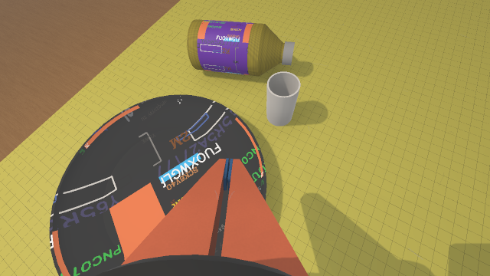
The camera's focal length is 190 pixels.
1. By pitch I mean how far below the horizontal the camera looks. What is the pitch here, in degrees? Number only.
64
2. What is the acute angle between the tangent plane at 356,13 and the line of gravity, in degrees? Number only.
90
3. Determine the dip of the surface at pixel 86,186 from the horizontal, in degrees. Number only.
31
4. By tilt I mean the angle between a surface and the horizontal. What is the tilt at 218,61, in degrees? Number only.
81
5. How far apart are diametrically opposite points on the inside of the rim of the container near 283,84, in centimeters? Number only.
3
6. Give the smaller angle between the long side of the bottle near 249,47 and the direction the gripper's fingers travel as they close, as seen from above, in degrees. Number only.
12
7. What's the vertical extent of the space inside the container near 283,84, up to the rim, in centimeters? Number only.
6
